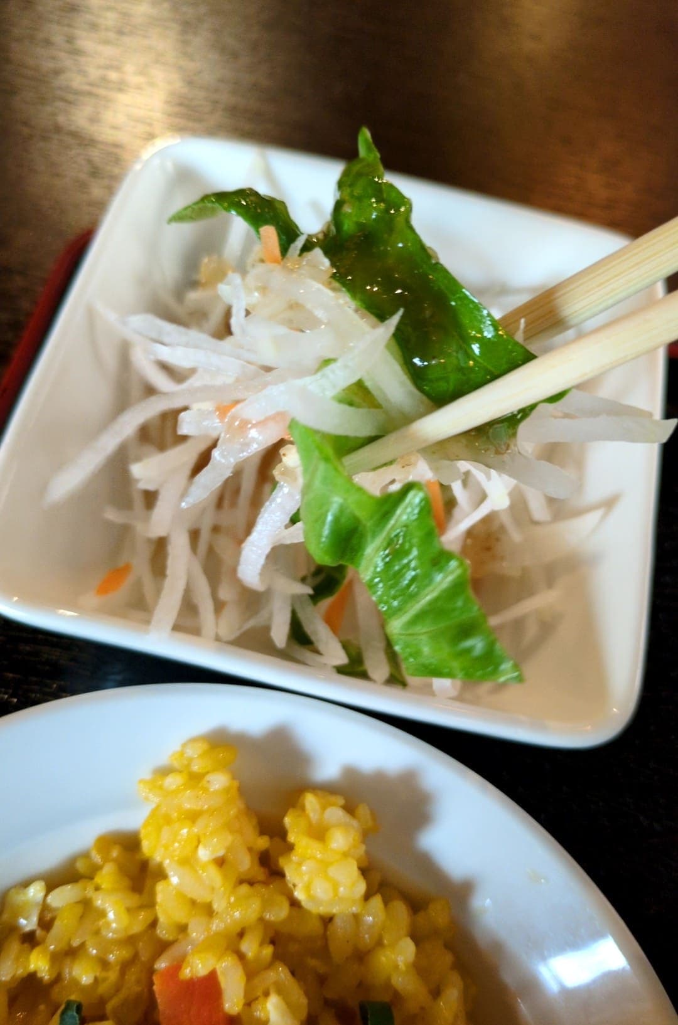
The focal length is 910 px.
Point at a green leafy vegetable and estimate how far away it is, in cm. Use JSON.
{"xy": [392, 276], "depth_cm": 15.0}
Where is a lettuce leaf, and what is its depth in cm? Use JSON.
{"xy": [399, 567], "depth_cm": 13.4}
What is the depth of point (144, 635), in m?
0.16
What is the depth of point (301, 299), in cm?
15.0
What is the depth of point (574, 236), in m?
0.21
